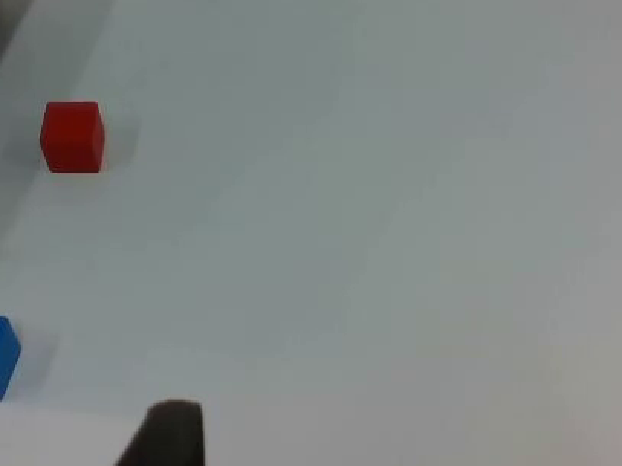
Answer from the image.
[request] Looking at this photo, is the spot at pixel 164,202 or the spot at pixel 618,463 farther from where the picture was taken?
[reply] the spot at pixel 164,202
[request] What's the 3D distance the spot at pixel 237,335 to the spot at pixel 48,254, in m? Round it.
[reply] 0.11 m
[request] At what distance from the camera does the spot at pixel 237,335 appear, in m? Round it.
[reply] 0.46 m
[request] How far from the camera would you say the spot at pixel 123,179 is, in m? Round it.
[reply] 0.52 m
